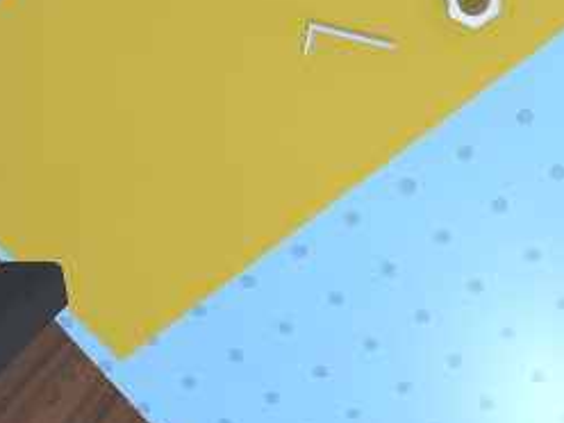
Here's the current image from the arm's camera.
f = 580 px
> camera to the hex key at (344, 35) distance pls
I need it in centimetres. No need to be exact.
30 centimetres
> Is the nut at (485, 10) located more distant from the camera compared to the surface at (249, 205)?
no
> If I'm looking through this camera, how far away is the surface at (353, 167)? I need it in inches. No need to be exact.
13 inches
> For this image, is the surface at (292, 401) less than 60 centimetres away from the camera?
yes
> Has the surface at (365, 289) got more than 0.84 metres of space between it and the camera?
no
